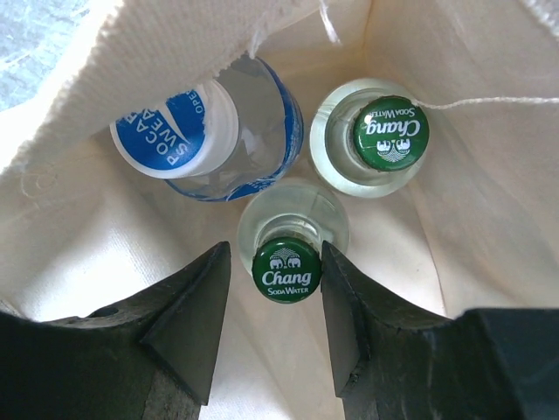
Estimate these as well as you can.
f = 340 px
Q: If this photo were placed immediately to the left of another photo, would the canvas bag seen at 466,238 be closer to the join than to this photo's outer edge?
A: Yes
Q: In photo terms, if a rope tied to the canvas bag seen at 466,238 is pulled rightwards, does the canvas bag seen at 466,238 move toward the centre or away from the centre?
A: Away from the centre
